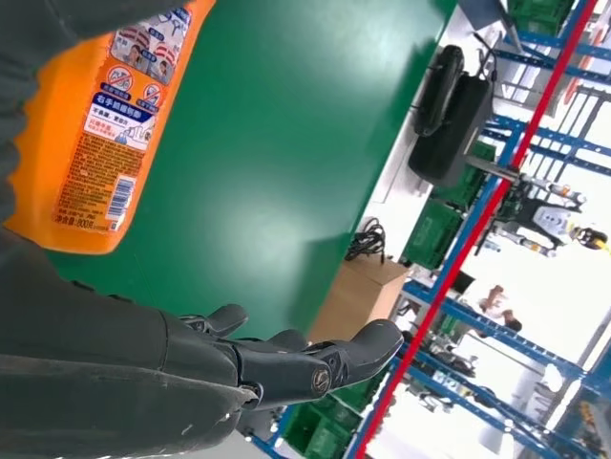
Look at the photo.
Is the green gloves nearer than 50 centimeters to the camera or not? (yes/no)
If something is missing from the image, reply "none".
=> none
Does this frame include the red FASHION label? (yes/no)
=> No
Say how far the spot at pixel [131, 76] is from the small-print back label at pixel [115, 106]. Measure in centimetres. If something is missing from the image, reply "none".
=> 2.1 centimeters
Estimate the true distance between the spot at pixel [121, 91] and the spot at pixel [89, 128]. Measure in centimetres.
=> 3.1 centimeters
